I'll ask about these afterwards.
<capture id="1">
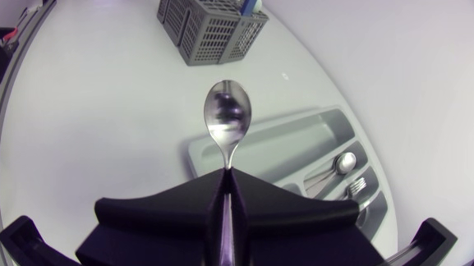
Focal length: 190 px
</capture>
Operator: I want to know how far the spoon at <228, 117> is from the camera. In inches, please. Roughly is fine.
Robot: 4
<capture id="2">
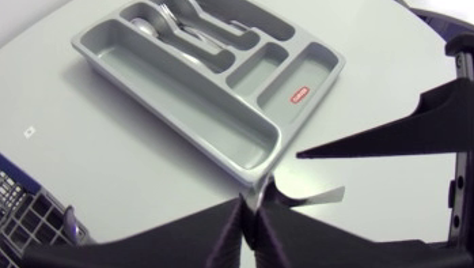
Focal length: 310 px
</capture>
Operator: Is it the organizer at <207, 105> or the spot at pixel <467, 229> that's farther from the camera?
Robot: organizer at <207, 105>
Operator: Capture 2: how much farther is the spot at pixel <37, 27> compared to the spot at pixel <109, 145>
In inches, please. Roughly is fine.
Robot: 5
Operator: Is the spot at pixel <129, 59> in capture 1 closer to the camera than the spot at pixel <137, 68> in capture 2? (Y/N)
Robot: Y
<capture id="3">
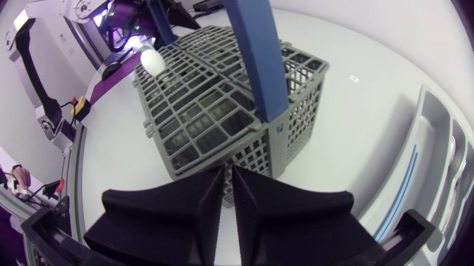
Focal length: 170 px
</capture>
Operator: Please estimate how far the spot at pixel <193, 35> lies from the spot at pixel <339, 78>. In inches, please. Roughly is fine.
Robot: 11
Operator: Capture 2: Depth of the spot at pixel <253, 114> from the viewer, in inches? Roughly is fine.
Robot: 16
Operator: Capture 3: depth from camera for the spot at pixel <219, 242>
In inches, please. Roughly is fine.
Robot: 6
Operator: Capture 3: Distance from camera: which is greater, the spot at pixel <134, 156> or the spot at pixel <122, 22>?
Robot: spot at pixel <134, 156>
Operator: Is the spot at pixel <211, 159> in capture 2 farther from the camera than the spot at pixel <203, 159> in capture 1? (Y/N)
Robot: Y
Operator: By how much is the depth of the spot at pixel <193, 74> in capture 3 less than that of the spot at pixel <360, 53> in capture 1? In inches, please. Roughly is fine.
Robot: 13
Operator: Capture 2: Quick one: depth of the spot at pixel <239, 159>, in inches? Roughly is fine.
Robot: 15
